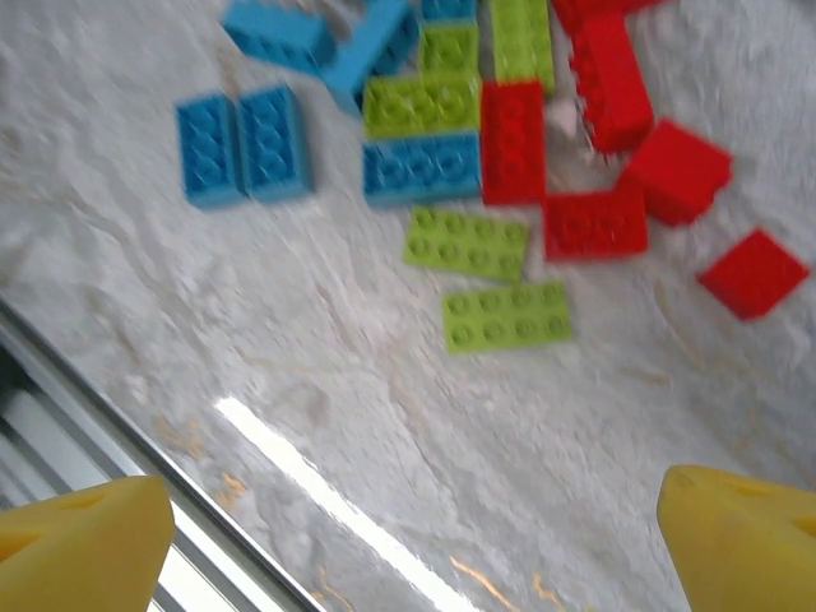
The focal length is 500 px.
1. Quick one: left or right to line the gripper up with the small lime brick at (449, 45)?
right
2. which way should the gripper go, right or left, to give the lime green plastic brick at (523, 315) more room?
left
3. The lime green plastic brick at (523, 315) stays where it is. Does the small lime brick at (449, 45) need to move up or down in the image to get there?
down
